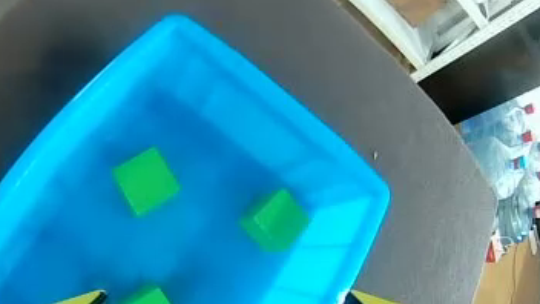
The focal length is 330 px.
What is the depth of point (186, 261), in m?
0.200
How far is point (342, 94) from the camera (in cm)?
27.5
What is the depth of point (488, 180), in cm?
33.4
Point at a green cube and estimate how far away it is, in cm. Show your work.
Position in the image: (144, 178)
Opposite edges: (133, 159), (159, 204)
Apparent span = sqrt((159 - 133)^2 + (204 - 159)^2) = 52 px
Actual span ≈ 2.9 cm
Distance from the camera = focal length * actual span / apparent span = 330 * 2.9 / 52 = 18.4 cm
